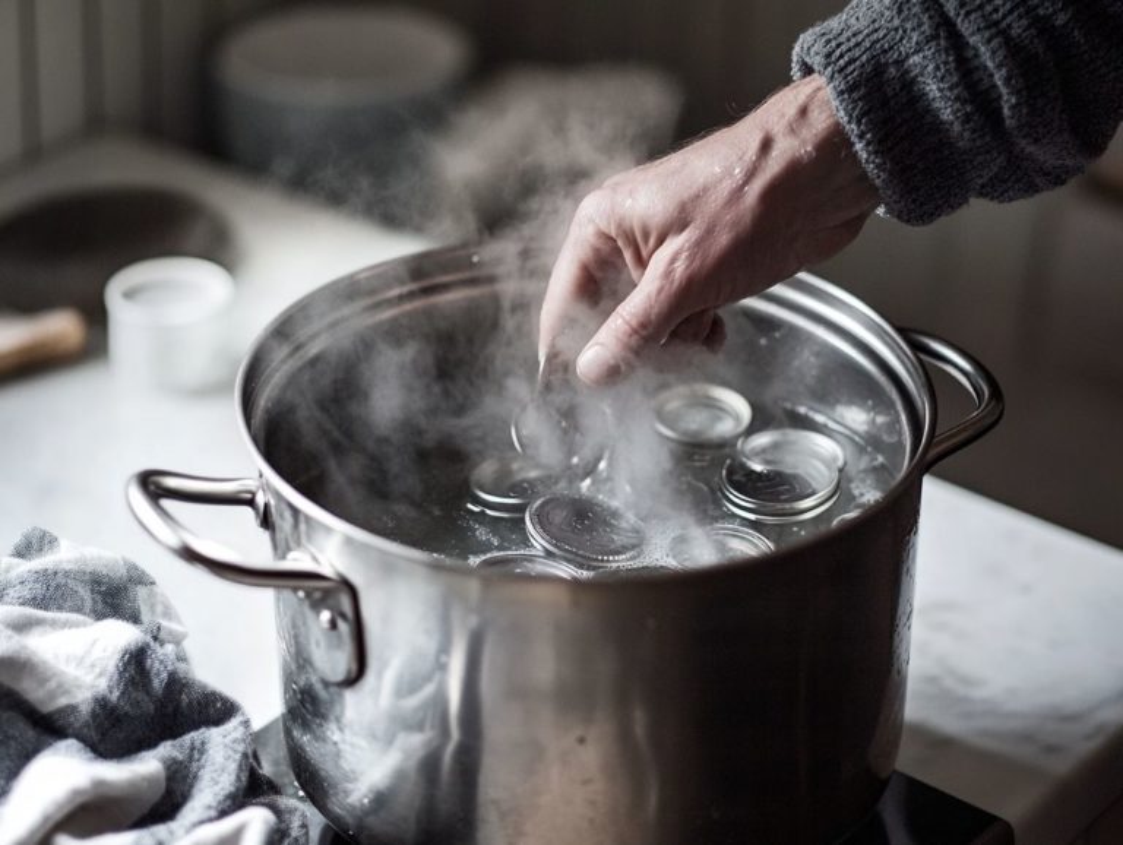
the metal lid at (783, 475) vs the pot rim at (597, 584) farther: The metal lid
the metal lid at (783, 475) end-to-end length: 0.07 metres
straight-line distance the metal lid at (783, 475) to the stainless steel pot at (568, 654): 0.30 metres
the ribbed sweater cuff at (880, 113) tip-to-tip length: 0.11 metres
max dimension of the pot rim at (597, 584): 0.32 metres
